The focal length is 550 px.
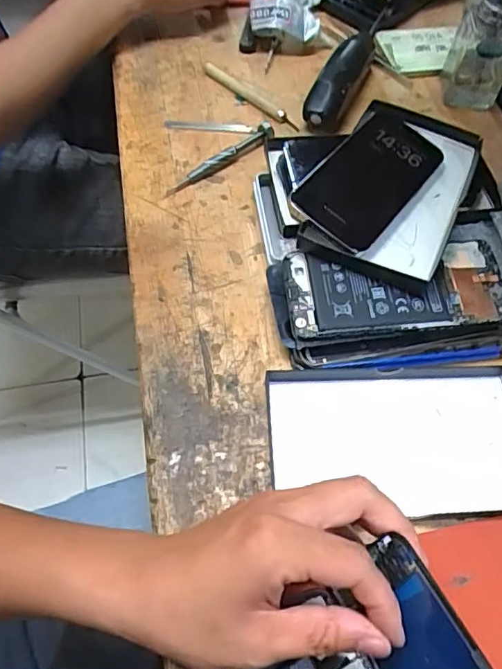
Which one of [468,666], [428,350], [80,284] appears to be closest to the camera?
[468,666]

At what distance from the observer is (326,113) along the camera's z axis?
0.486 m

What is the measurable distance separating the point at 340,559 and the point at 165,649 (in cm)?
9.3

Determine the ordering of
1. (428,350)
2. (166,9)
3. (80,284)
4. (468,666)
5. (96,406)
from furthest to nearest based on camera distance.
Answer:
(96,406) > (80,284) > (166,9) > (428,350) > (468,666)

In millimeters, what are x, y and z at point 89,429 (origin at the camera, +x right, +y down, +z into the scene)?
(-314, 184, 1080)

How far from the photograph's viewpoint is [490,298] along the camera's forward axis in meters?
0.389

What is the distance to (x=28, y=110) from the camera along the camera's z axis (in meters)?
0.681

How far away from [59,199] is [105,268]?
107mm

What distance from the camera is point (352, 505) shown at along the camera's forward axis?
273 millimetres

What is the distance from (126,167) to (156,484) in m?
0.278

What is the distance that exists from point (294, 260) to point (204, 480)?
16.9 cm

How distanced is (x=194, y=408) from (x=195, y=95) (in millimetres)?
321

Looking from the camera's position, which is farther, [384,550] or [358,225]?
[358,225]

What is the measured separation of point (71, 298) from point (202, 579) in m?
0.924

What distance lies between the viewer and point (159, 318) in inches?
16.06

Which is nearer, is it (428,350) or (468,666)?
(468,666)

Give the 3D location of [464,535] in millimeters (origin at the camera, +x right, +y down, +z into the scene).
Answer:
(132, 124, 335)

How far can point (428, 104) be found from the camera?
0.544 meters

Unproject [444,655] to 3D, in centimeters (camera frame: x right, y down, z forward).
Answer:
(11.4, 19.0, 32.2)

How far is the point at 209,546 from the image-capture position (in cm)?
26.7

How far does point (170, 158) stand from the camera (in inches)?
19.14

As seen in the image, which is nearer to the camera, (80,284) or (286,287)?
(286,287)

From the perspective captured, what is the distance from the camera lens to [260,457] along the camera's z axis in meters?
0.360
